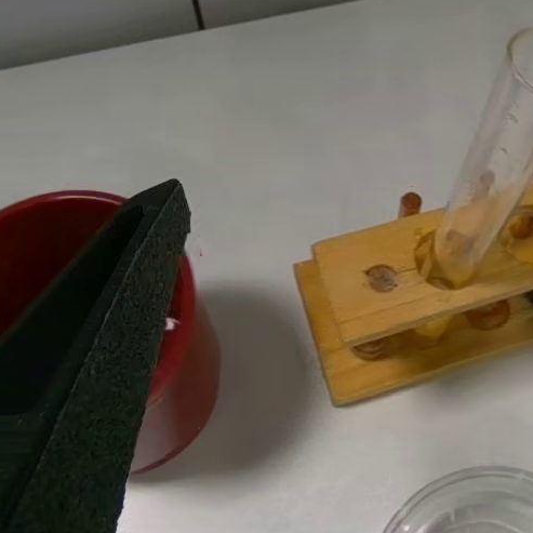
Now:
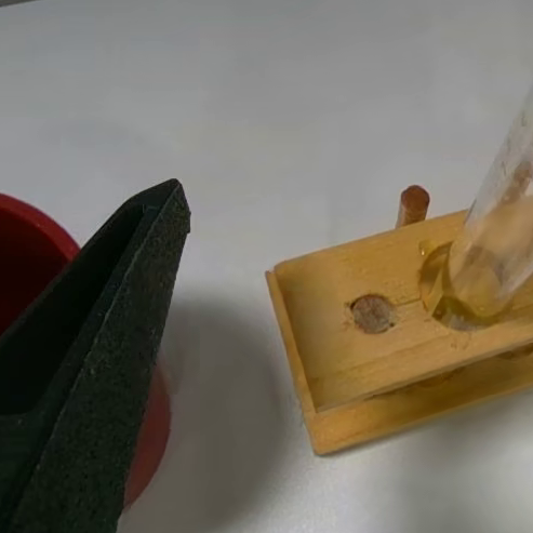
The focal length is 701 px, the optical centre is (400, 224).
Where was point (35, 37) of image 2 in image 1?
[101, 79]
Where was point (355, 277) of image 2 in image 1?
[369, 253]
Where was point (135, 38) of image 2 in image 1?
[182, 80]
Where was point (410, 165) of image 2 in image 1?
[406, 182]
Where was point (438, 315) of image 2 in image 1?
[428, 279]
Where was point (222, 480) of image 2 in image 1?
[260, 425]
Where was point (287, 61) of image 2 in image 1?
[306, 98]
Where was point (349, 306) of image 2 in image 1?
[365, 273]
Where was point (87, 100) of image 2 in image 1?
[145, 130]
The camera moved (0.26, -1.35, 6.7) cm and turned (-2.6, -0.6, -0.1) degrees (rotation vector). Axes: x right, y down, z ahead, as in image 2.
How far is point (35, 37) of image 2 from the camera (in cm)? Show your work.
Same point in image 1: (101, 79)
Lens distortion: small
Without the rotation = (101, 79) rotated by (2.6, 0.6, 0.1) degrees = (107, 46)
Parallax in x = 107 - 35 = 72 px
Pixels from centre = 107 - 400 = -293 px
Depth = (focal length * move right - pixels from centre * move ahead) / parallax = (701 * 0.26 - (-293) * 6.7) / 72 = (182.26 - (-1963.1)) / 72 = 2145.36 / 72 = 29.8 cm
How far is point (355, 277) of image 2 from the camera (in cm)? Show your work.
Same point in image 1: (369, 253)
Lens distortion: small
Without the rotation = (369, 253) rotated by (2.6, 0.6, 0.1) degrees = (376, 221)
Parallax in y = 221 - 277 = -56 px
Pixels from centre = 221 - 224 = -3 px
Depth = (focal length * move down - pixels from centre * move ahead) / parallax = (701 * (-1.35) - (-3) * 6.7) / (-56) = (-946.35 - (-20.1)) / (-56) = -926.25 / (-56) = 16.5 cm
